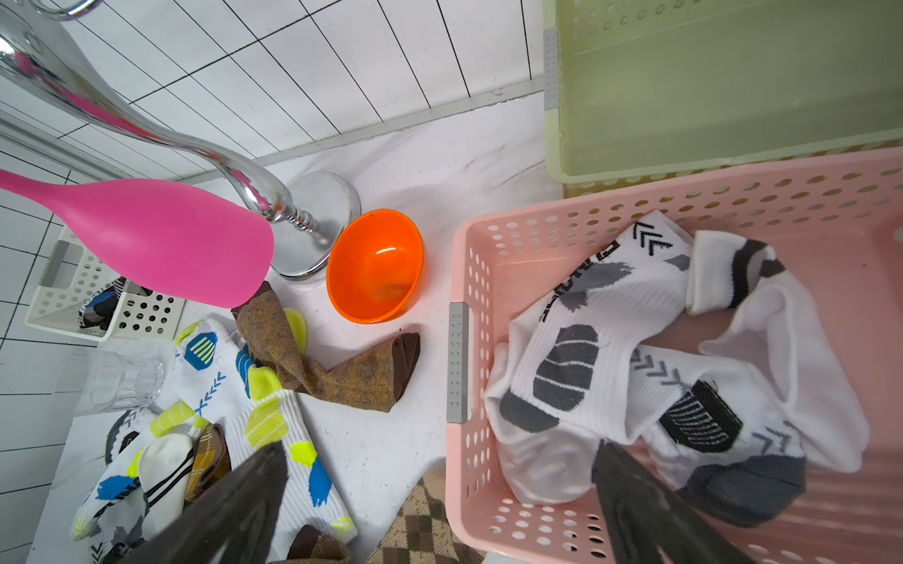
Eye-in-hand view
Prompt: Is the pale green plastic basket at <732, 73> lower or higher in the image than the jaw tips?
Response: The pale green plastic basket at <732, 73> is higher in the image.

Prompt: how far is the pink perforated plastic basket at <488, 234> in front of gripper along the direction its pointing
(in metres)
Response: 0.193 m or so.

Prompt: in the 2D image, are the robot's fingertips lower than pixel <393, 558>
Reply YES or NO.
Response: NO.

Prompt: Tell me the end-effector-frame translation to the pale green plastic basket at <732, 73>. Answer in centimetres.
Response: Go 26.3 cm to the right, 11.8 cm up and 27.1 cm forward.

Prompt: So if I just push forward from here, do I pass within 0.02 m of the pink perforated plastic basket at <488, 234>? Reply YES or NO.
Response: NO

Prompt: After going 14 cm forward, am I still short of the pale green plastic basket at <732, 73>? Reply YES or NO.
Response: YES

